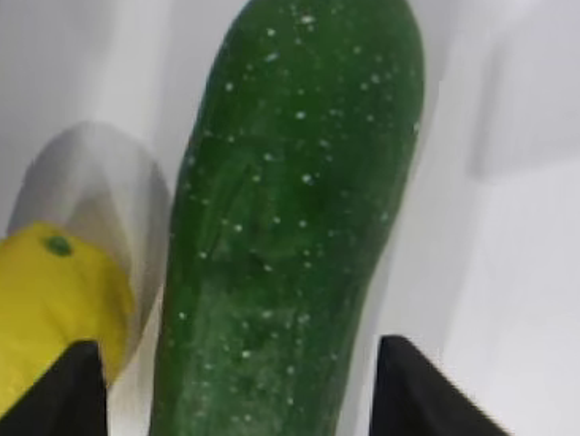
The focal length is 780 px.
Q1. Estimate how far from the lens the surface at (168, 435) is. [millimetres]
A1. Estimated at 156 millimetres.

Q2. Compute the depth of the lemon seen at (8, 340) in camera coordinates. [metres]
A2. About 0.174 metres from the camera.

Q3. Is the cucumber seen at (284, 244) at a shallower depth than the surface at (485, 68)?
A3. Yes.

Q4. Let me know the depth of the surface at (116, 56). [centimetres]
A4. 20.7 centimetres from the camera.

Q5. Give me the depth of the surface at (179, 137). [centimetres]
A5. 20.2 centimetres or so.

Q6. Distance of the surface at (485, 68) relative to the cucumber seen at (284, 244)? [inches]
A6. 2.3 inches or so.

